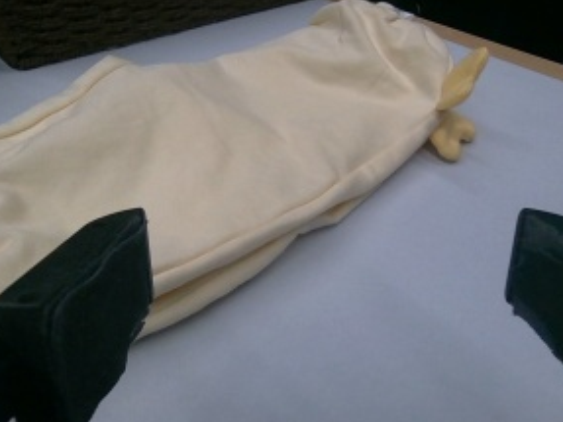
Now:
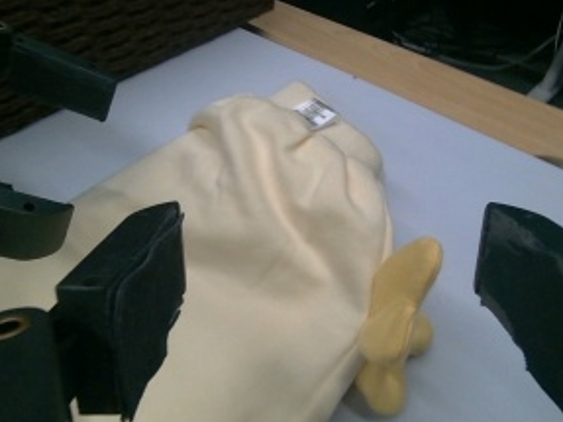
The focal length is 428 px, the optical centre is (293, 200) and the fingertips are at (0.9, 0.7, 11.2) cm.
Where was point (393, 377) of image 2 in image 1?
[454, 141]
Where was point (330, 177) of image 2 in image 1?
[414, 33]
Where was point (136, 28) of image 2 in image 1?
out of view
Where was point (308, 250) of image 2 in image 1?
[399, 73]
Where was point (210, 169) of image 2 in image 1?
[333, 36]
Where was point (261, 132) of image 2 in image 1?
[368, 14]
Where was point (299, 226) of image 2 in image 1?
[393, 60]
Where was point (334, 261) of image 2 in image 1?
[416, 78]
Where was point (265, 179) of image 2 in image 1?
[371, 37]
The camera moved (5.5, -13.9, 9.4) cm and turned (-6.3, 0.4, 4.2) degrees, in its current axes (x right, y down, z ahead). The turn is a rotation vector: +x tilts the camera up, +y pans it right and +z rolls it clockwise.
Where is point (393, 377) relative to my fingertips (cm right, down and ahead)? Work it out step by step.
Match in image 1: (454, 141)
Lens distortion: small
Without the rotation = (454, 141) rotated by (6.3, -0.4, -4.2) degrees = (448, 80)
Shift in y = 80 - 377 = -297 px
Pixels from centre = 80 - 200 = -120 px
Depth = (focal length · move down - pixels from centre · move ahead) / shift = (428 · (-13.9) - (-120) · 9.4) / (-297) = (-5949.2 - (-1128)) / (-297) = -4821.2 / (-297) = 16.2 cm
Right of the camera = (x - centre x) · depth / focal length = (393 - 293) · 16.2 / 428 = 3.8 cm
Down from the camera = (y - centre y) · depth / focal length = (377 - 200) · 16.2 / 428 = 6.7 cm
From the fingertips = (right, down, depth) - fingertips = (3.8, 6.7, 16.2) - (0.9, 0.7, 11.2) = (2.9, 6.0, 5.0) cm
If I closed now, would that point be between the fingertips? no
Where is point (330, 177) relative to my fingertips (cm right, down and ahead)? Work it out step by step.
Match in image 1: (414, 33)
Lens distortion: small
Without the rotation = (414, 33) rotated by (6.3, -0.4, -4.2) degrees = (402, -32)
Shift in y = -32 - 177 = -209 px
Pixels from centre = -32 - 200 = -232 px
Depth = (focal length · move down - pixels from centre · move ahead) / shift = (428 · (-13.9) - (-232) · 9.4) / (-209) = (-5949.2 - (-2180.8)) / (-209) = -3768.4 / (-209) = 18.0 cm
Right of the camera = (x - centre x) · depth / focal length = (330 - 293) · 18.0 / 428 = 1.6 cm
Down from the camera = (y - centre y) · depth / focal length = (177 - 200) · 18.0 / 428 = -1.0 cm
From the fingertips = (right, down, depth) - fingertips = (1.6, -1.0, 18.0) - (0.9, 0.7, 11.2) = (0.7, -1.7, 6.8) cm
If I closed now, would that point be between the fingertips? no
